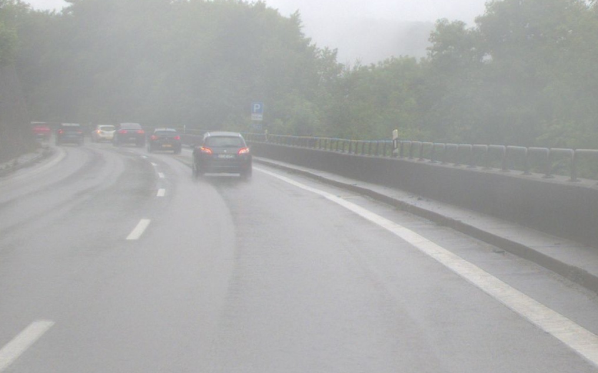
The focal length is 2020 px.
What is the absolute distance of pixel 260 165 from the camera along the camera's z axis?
2472 inches

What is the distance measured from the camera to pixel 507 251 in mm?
25301

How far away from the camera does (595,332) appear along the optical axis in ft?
50.0

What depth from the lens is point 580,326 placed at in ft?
51.2

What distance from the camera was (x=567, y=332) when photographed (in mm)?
15303

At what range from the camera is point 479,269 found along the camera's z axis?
22166 millimetres

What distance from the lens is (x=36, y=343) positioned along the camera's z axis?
46.8 ft

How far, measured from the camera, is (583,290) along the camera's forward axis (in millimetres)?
19126
